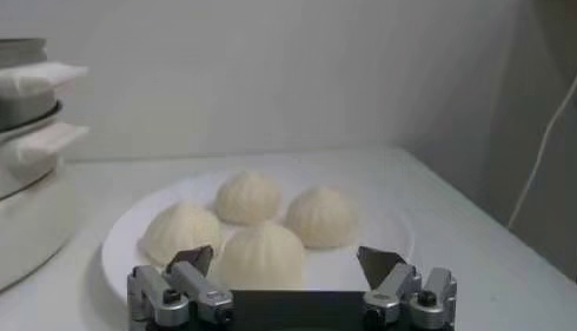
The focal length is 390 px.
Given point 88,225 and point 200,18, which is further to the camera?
point 200,18

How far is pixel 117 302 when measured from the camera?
0.343 metres

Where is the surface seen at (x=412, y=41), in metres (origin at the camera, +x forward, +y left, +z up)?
(0.673, -0.214, 0.213)

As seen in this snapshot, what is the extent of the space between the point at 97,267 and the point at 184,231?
10.6 centimetres

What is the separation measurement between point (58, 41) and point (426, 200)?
24.15 inches

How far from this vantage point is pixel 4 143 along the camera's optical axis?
31.9 centimetres

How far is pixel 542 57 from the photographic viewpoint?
716 mm

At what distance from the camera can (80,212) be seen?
1.626ft

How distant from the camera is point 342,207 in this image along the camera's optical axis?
416 mm

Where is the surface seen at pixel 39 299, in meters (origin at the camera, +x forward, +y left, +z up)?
(0.345, 0.231, -0.125)

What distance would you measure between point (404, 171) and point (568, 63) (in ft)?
1.279

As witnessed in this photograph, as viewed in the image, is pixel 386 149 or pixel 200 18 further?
pixel 386 149

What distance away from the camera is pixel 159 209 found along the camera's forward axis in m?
0.463

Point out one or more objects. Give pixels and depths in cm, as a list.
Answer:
- white plate (123,249): 38.4 cm

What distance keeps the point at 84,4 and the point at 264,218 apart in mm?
443

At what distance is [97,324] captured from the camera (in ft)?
1.047

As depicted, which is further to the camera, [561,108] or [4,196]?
[561,108]

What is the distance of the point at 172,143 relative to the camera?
68.2 cm
